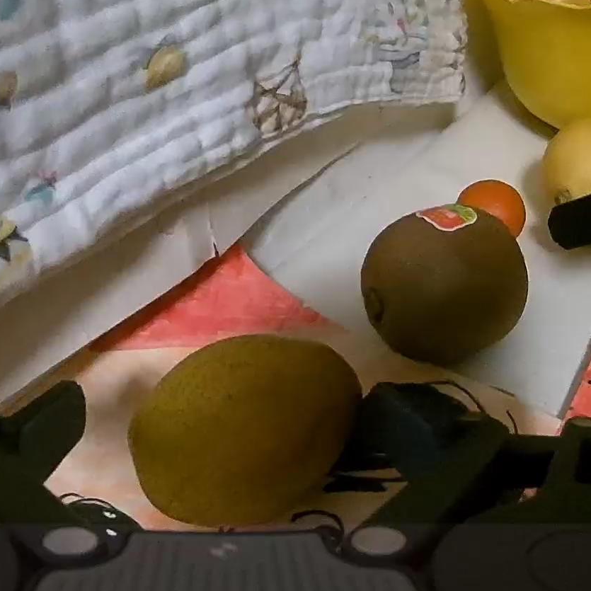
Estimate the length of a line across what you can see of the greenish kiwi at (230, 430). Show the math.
True span ≈ 6.3 cm
Edge pixels: (127, 435), (353, 426)
Span in the image = √((353 - 127)² + (435 - 426)²) = 226 px
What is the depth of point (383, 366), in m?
0.185
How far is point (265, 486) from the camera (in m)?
0.126
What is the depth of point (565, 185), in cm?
19.3
